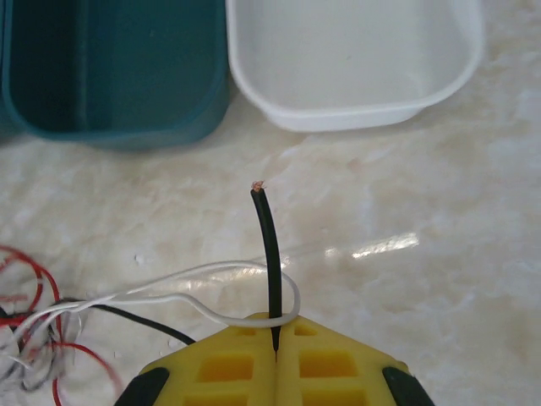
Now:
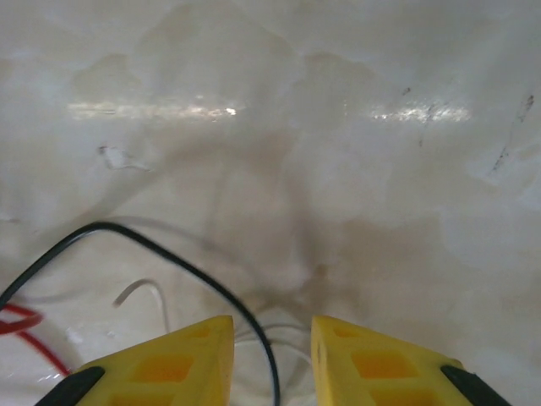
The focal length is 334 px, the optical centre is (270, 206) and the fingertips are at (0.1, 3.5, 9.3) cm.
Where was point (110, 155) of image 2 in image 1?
[138, 259]
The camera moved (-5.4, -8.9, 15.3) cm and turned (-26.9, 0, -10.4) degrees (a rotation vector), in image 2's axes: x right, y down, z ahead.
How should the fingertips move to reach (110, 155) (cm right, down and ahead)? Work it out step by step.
In image 1: (138, 259)
Lens distortion: small
Without the rotation = (138, 259) rotated by (26.9, 0, 10.4) degrees = (138, 72)
Parallax in y = 72 - 155 = -83 px
Pixels from centre = 72 - 206 = -134 px
Depth = (focal length * move down - pixels from centre * move ahead) / parallax = (334 * (-8.9) - (-134) * 15.3) / (-83) = (-2972.6 - (-2050.2)) / (-83) = -922.4 / (-83) = 11.1 cm
Right of the camera = (x - centre x) * depth / focal length = (110 - 270) * 11.1 / 334 = -5.3 cm
Down from the camera = (y - centre y) * depth / focal length = (155 - 206) * 11.1 / 334 = -1.7 cm
From the fingertips = (right, down, depth) - fingertips = (-5.3, -1.7, 11.1) - (0.1, 3.5, 9.3) = (-5.4, -5.2, 1.8) cm
Between the fingers? no
